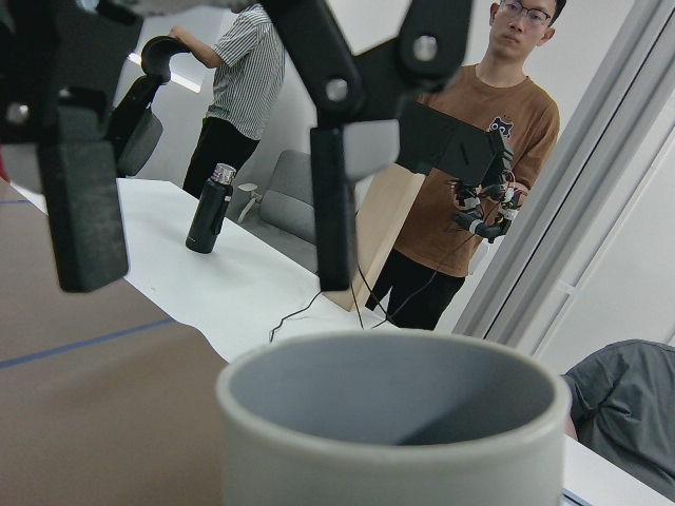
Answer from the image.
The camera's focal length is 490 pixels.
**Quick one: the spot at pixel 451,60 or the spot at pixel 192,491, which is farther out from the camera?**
The spot at pixel 192,491

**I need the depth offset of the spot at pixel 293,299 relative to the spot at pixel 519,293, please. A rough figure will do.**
73cm

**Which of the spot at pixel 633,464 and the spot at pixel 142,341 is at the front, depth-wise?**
The spot at pixel 142,341

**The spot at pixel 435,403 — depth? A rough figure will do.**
16cm

